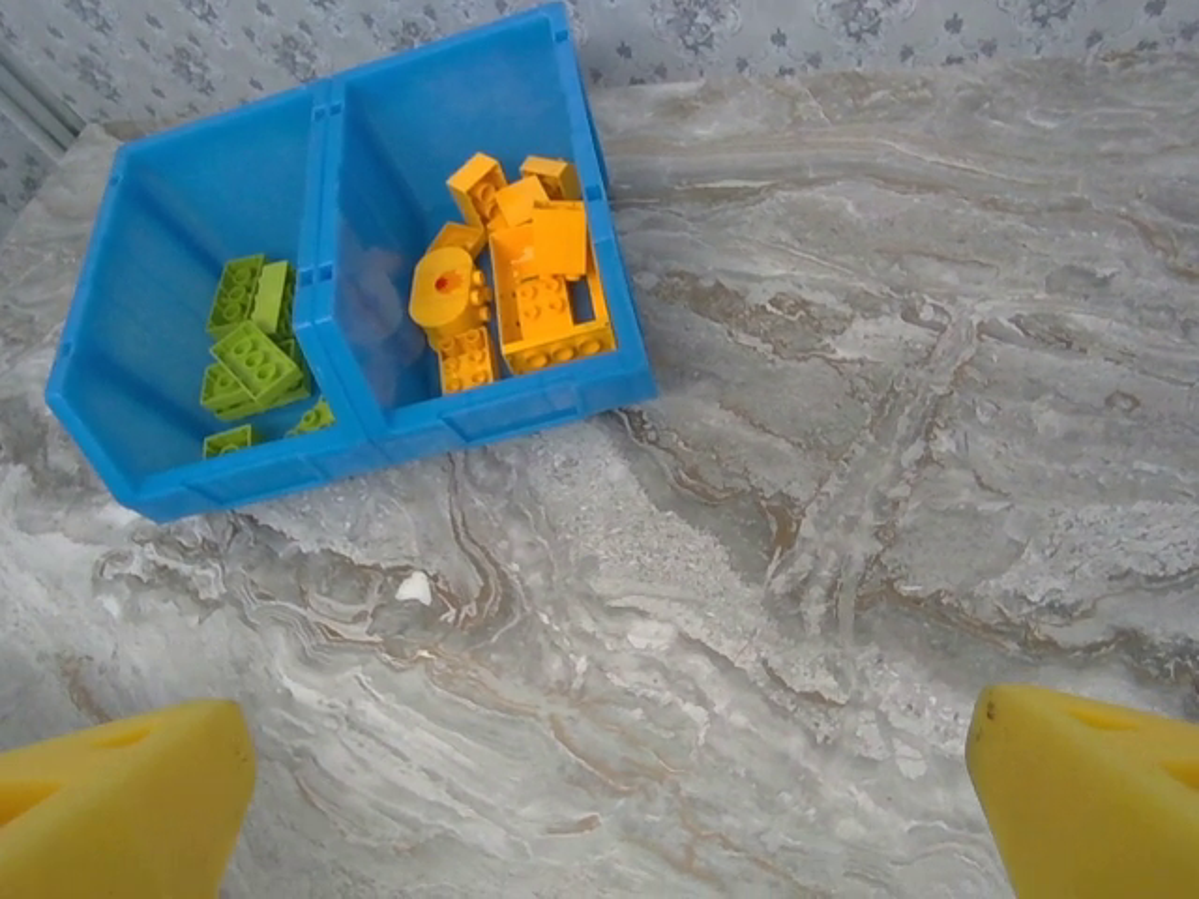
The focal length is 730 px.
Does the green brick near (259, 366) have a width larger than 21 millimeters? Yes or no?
Yes.

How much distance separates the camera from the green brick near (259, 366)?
450 millimeters.

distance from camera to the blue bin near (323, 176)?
408 millimeters.

